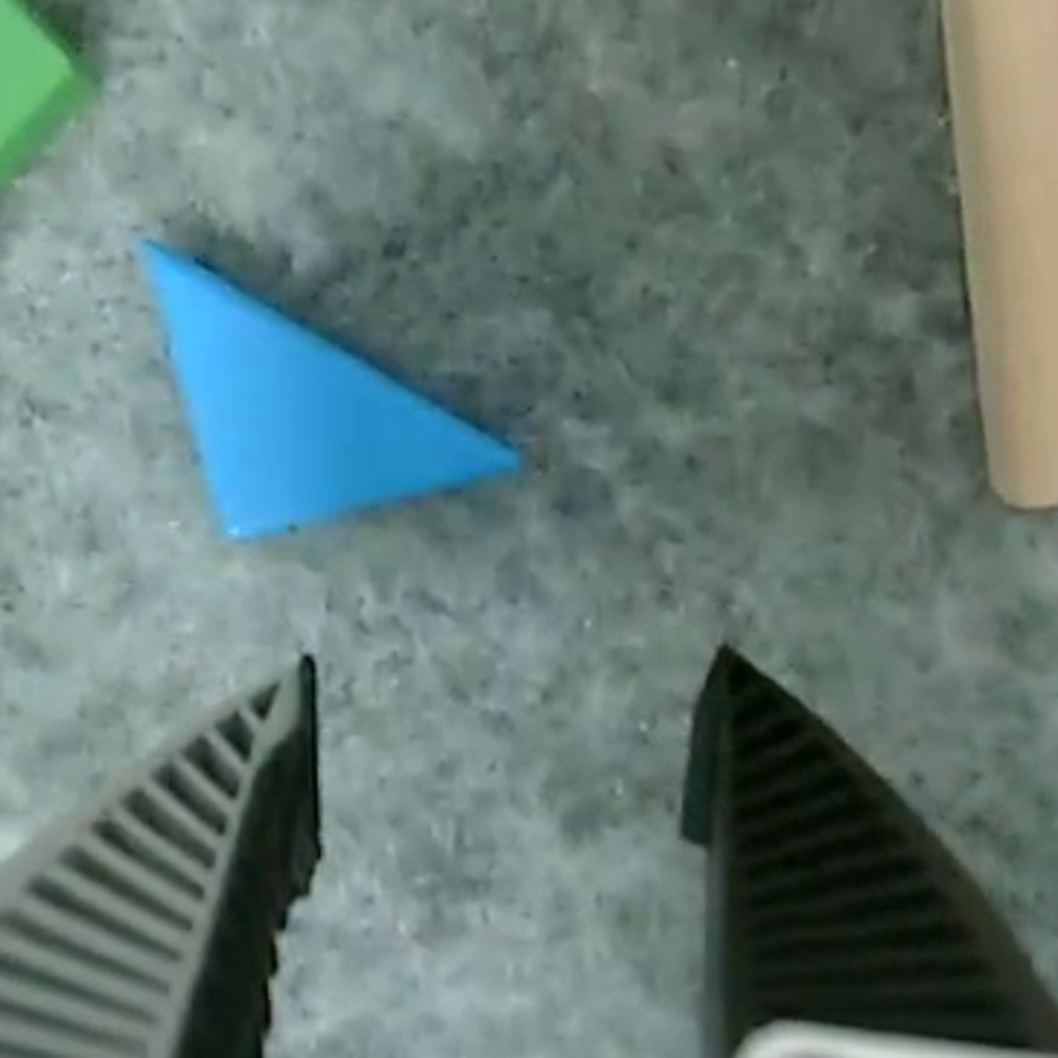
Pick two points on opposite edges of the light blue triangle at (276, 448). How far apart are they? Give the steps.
Physical size ≈ 2.4 cm
Edge pixels: (228, 531), (337, 344)
Size in pixels = √((337 − 228)² + (531 − 344)²) = 216 px
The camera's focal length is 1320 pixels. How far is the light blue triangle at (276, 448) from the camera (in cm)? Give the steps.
Depth = focal length × physical size ÷ size in pixels = 1320 × 2.4 ÷ 216 = 14.7 cm
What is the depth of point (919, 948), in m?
0.086
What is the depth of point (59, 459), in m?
0.151
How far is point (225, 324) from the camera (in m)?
0.140
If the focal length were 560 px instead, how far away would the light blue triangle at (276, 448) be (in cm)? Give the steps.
Depth = focal length × physical size ÷ size in pixels = 560 × 2.4 ÷ 216 = 6.2 cm
